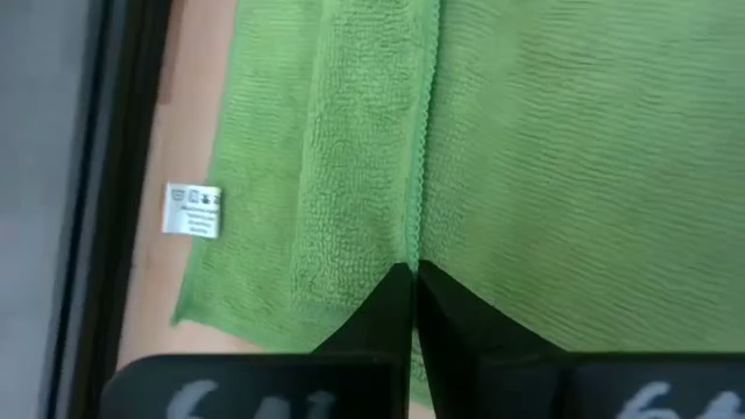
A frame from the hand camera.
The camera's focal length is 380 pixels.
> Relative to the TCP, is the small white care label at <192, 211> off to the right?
No
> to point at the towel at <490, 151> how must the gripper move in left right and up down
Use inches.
Right 1.0in, up 1.3in
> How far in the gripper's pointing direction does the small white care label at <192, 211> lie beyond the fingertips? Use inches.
2.0in
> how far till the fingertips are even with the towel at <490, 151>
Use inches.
0.6in
